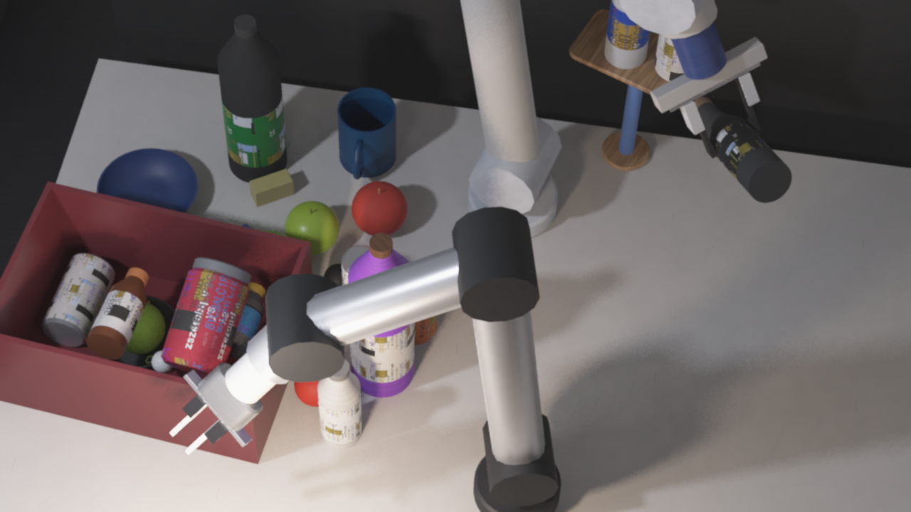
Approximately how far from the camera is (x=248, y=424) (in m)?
2.58

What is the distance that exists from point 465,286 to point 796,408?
2.511 feet

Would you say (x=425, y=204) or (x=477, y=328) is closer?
(x=477, y=328)

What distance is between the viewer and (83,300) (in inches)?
107.80

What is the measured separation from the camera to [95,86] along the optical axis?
304.4 cm

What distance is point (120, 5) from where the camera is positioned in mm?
3152

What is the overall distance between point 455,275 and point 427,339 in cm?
59.9

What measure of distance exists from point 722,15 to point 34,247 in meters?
1.07

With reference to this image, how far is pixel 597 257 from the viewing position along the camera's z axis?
2.88m

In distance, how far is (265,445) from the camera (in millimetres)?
2685

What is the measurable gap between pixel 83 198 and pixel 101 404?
292 mm

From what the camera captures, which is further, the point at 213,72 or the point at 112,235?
the point at 213,72

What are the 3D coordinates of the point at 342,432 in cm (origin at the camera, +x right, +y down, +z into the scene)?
(-15.2, 23.8, 264.8)

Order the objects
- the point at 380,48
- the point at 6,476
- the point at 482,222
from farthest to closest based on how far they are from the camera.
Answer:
the point at 380,48, the point at 6,476, the point at 482,222

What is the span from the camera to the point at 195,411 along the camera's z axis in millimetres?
2419

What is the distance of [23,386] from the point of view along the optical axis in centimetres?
266.3

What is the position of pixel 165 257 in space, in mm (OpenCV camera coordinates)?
(-412, 3, 2788)
